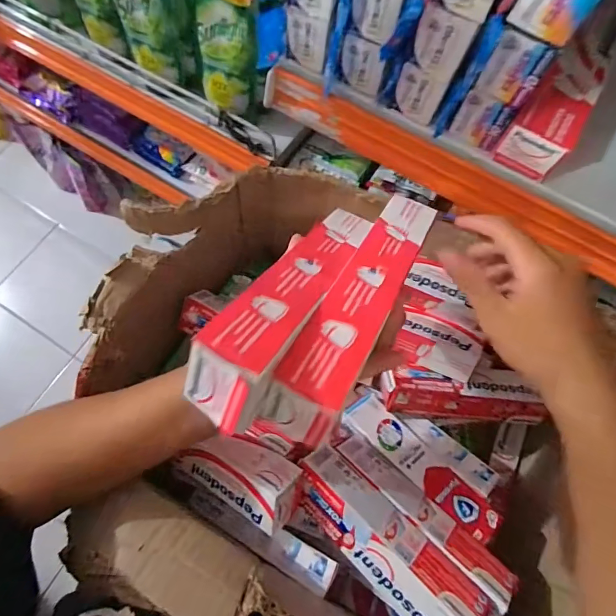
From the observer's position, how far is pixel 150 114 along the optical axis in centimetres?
55.0

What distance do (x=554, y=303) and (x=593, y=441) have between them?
8.7cm

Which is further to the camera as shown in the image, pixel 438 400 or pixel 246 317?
pixel 438 400

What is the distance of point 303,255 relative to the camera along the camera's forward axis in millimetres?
270

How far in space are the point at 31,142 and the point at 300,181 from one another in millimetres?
846

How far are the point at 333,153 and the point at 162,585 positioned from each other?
483 mm

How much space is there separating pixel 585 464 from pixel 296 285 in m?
0.212

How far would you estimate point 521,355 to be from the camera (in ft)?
0.905

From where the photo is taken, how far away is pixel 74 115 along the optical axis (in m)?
0.743

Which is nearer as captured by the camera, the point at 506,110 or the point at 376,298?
the point at 376,298

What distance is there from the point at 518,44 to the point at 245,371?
0.875 feet

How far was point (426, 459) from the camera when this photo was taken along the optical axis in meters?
0.395

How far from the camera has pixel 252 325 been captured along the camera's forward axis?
204mm

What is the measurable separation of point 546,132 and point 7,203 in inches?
65.77

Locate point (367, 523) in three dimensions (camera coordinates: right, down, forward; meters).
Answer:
(0.046, 0.168, 0.323)

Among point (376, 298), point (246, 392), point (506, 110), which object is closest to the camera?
point (246, 392)

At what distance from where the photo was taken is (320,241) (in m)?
0.291

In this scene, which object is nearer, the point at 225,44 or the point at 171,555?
the point at 171,555

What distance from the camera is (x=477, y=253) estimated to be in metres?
0.317

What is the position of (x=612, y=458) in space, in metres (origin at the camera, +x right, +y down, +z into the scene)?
(0.182, 0.090, 0.254)

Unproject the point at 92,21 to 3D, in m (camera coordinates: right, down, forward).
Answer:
(-0.262, -0.349, 0.491)

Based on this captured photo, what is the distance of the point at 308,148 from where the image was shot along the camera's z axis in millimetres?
534

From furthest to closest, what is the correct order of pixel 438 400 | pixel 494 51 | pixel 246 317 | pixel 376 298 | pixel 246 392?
pixel 438 400 → pixel 494 51 → pixel 376 298 → pixel 246 317 → pixel 246 392
